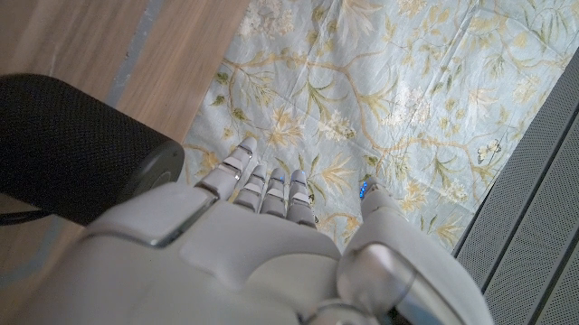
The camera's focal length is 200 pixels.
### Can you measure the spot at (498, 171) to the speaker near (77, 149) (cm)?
About 92.4 cm apart.

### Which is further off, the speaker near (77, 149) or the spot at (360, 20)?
The farther one is the spot at (360, 20).

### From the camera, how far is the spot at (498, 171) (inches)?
Somewhere near 24.7 in.

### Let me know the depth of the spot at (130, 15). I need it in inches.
7.5 in, roughly.

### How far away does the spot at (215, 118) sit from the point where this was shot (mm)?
Close to 481 mm.

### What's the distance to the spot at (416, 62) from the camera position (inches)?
Its depth is about 20.5 in.

